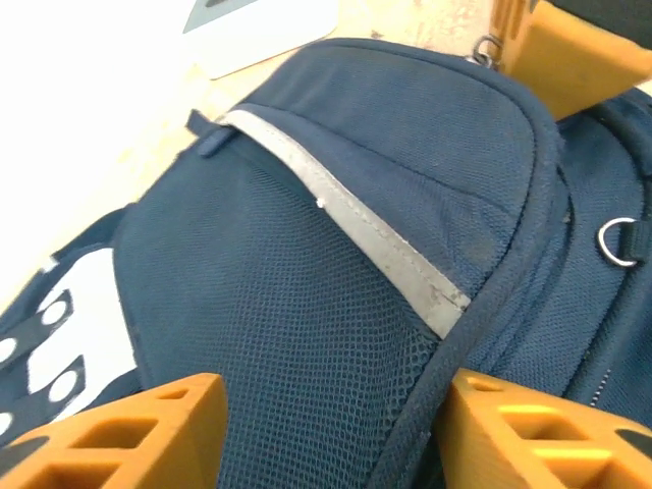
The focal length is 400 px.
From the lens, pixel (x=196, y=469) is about 3.0 inches away.
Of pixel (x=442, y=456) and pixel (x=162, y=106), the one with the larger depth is pixel (x=162, y=106).
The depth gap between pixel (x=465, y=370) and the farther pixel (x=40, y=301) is 6.1 inches.
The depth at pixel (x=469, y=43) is 13.2 inches.
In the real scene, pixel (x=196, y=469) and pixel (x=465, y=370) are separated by 2.3 inches, point to point.
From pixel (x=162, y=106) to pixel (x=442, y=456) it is 21.2 inches.
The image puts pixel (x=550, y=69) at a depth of 4.1 inches.
